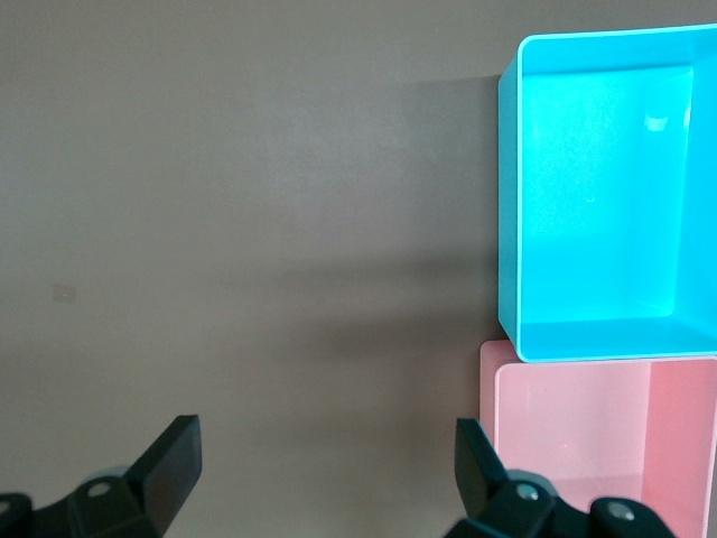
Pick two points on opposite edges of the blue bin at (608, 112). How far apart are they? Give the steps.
Actual span ≈ 32.1 cm
Edges: (607, 31), (607, 358)
Apparent span = 358 − 31 = 327 px
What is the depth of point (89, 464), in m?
0.593
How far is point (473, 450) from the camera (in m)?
0.125
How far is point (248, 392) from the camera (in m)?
0.570
